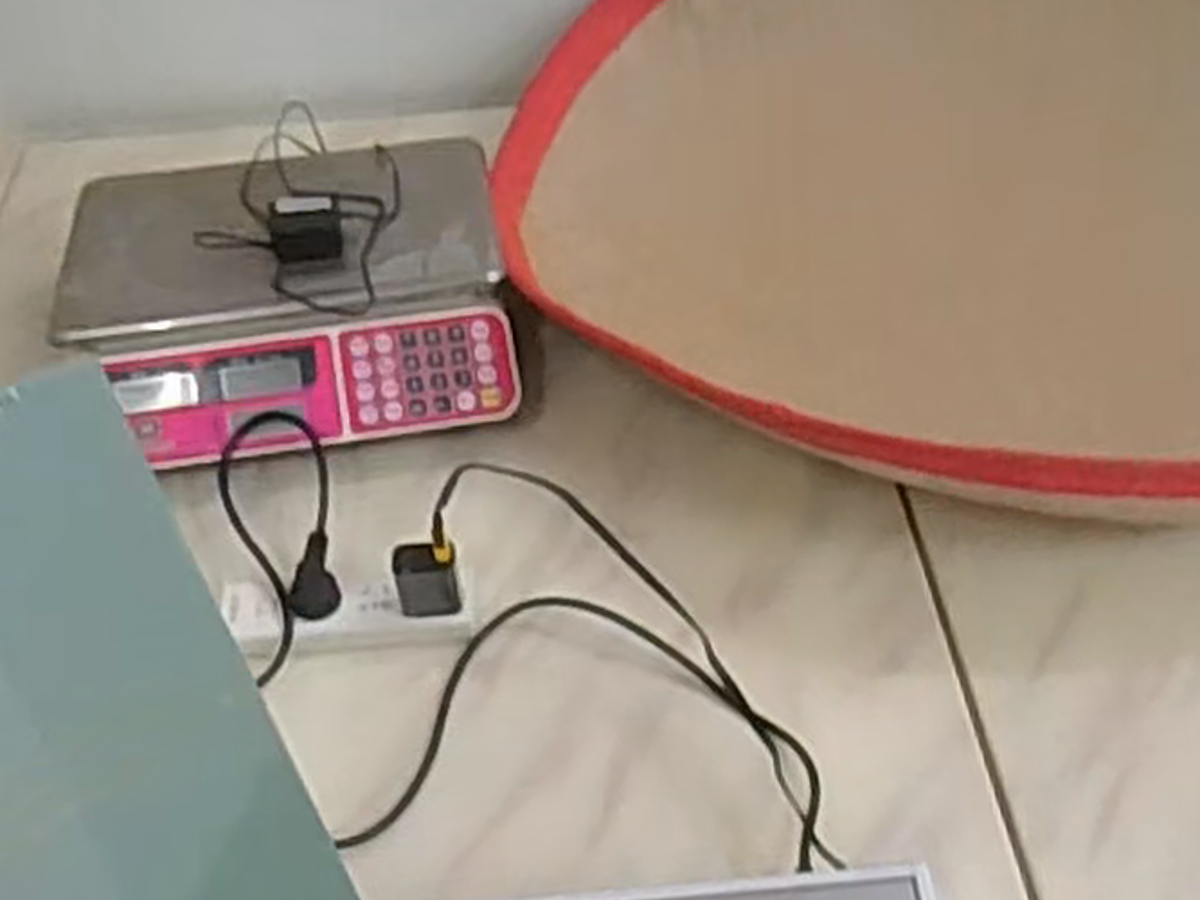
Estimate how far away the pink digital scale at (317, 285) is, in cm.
107.5
